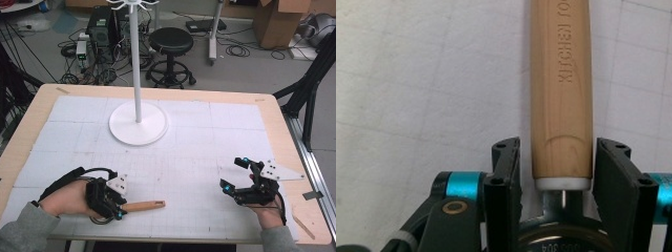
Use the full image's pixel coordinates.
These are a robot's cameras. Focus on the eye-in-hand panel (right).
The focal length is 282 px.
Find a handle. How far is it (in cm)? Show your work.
Position in the image: (561, 77)
Edge pixels: (531, 91), (591, 90)
Apparent size = sqrt((591 - 531)**2 + (91 - 90)**2) = 60 px
Actual size ~ 2.0 cm
Distance = focal length * actual size / apparent size = 282 * 2.0 / 60 = 9.4 cm
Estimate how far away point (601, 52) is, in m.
0.121
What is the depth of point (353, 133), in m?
0.106
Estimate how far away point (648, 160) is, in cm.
11.7
